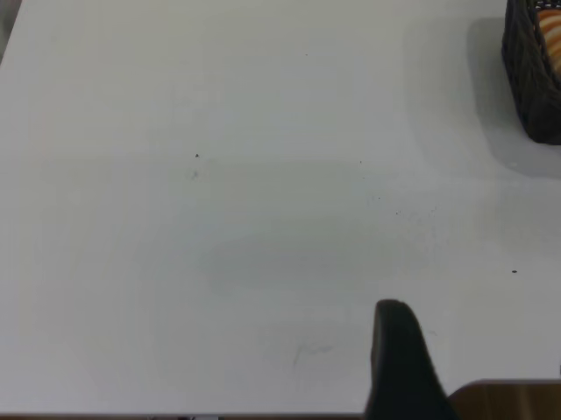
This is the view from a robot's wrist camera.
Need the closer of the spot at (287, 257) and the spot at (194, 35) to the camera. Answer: Checking the spot at (287, 257) against the spot at (194, 35), the one with less depth is the spot at (287, 257).
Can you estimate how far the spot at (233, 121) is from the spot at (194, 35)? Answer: The real-world distance between the spot at (194, 35) and the spot at (233, 121) is approximately 12.2 cm.
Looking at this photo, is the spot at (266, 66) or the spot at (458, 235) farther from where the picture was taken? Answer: For the spot at (266, 66) versus the spot at (458, 235), the deeper object is the spot at (266, 66).
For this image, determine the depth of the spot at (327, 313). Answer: The spot at (327, 313) sits 44.4 cm from the camera.
